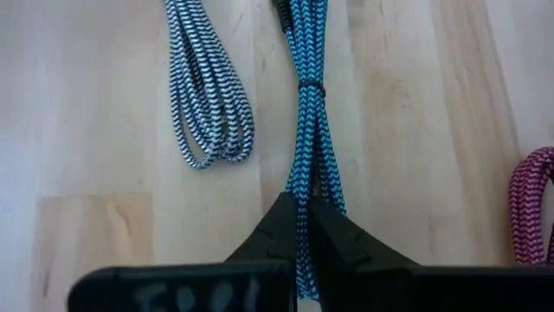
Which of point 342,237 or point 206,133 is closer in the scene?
point 342,237

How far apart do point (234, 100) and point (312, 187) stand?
4.7cm

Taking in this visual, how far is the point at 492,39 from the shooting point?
0.14 m

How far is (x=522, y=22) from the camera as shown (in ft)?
0.47

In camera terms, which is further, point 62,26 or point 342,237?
point 62,26

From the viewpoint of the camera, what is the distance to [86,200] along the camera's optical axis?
0.358ft

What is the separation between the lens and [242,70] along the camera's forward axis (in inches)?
4.86

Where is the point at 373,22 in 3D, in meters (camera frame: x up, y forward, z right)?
(0.065, 0.134, 0.045)

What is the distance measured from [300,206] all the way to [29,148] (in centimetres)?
10.9

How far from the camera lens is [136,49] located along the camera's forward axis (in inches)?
4.73

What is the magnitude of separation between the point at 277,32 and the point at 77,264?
12.6 cm

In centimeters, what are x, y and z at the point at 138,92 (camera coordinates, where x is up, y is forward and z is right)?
(2.8, 11.7, -6.0)

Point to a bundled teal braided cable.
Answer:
[305,113]

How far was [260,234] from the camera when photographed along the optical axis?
0.240ft

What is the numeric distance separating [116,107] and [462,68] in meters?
0.16

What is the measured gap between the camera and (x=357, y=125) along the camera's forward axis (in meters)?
0.12

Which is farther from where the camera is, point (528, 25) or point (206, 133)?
point (528, 25)

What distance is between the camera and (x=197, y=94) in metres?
0.11
